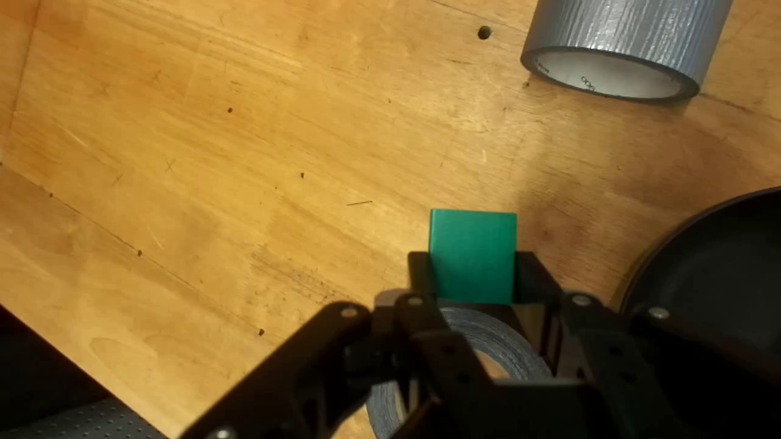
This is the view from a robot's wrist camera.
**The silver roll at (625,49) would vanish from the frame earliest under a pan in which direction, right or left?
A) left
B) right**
A

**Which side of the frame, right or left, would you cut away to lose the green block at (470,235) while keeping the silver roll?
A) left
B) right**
A

